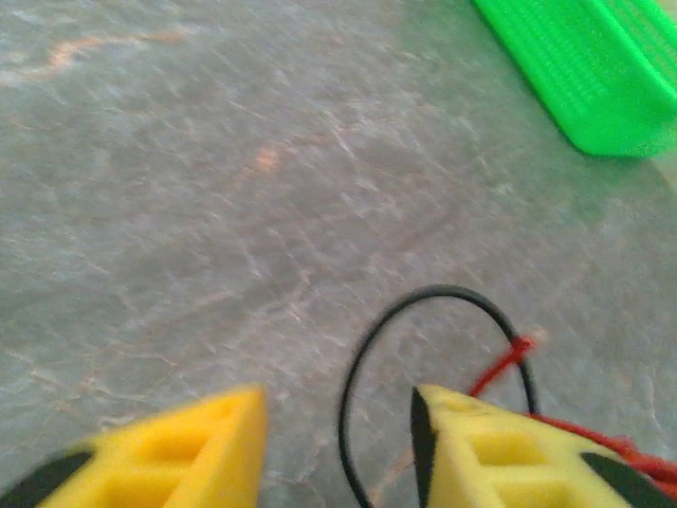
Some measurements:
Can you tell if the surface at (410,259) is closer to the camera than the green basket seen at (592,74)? Yep.
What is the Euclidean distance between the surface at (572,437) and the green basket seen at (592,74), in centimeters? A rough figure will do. About 44 cm.
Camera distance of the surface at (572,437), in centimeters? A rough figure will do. Looks like 7 cm.
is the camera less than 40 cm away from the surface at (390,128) Yep.
